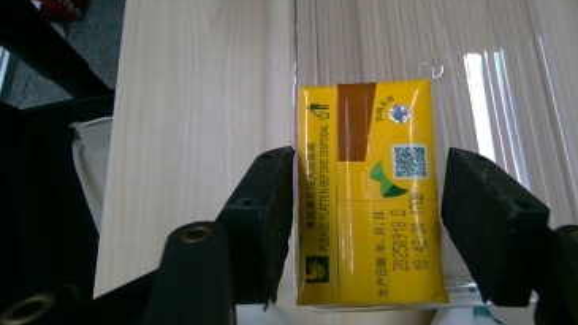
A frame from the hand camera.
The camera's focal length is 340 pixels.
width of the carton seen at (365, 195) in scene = 33 mm
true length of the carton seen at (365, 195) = 53 mm
